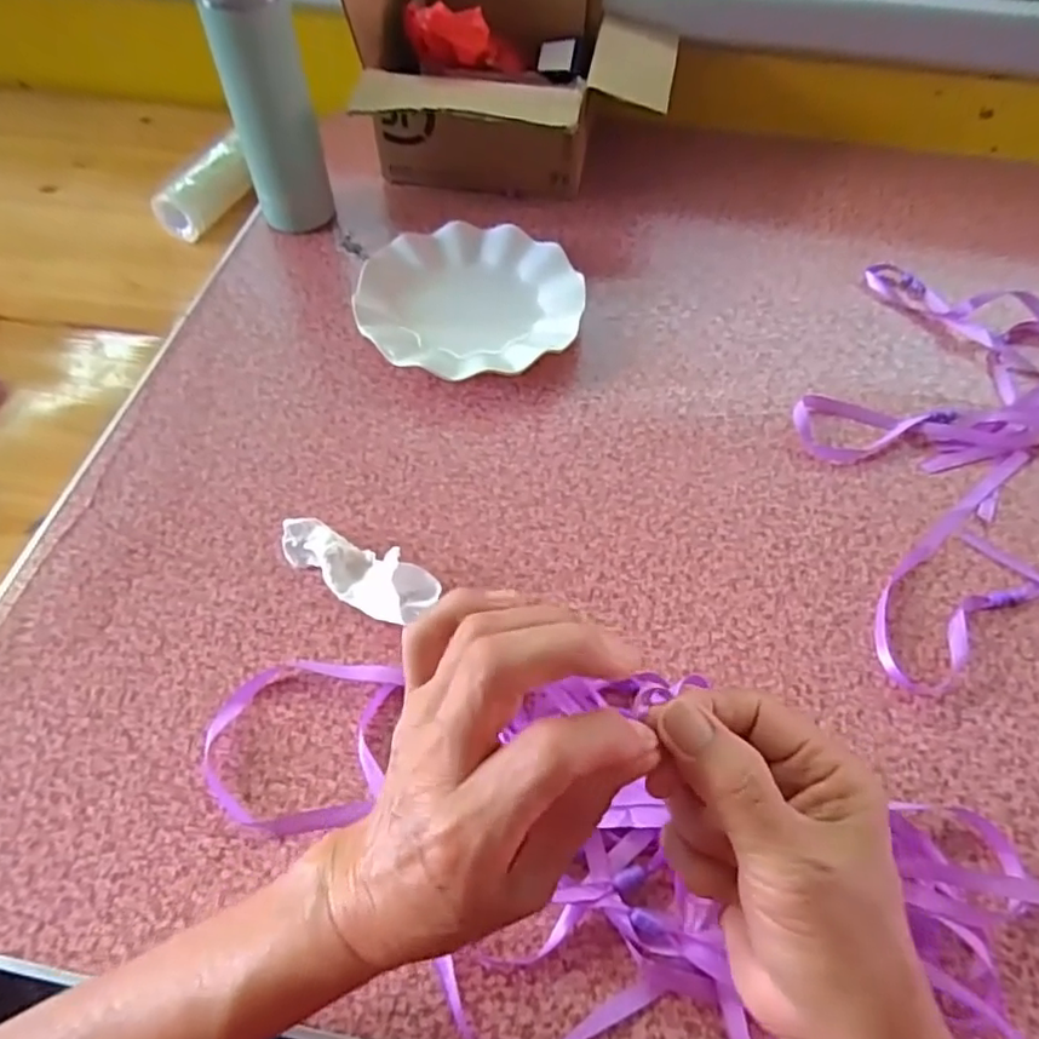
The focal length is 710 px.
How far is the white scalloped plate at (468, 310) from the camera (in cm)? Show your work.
Edge pixels: (351, 300), (585, 300)
Real size ≈ 19.6 cm
Size in the image = 585 - 351 = 234 px
Distance from the camera = focal length × real size / size in the image = 710 × 19.6 / 234 = 59.5 cm
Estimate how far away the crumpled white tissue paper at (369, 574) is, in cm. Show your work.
Edge pixels: (282, 522), (432, 606)
Real size ≈ 10.9 cm
Size in the image = √((432 - 282)² + (606 - 522)²) = 172 px
Distance from the camera = focal length × real size / size in the image = 710 × 10.9 / 172 = 45.0 cm
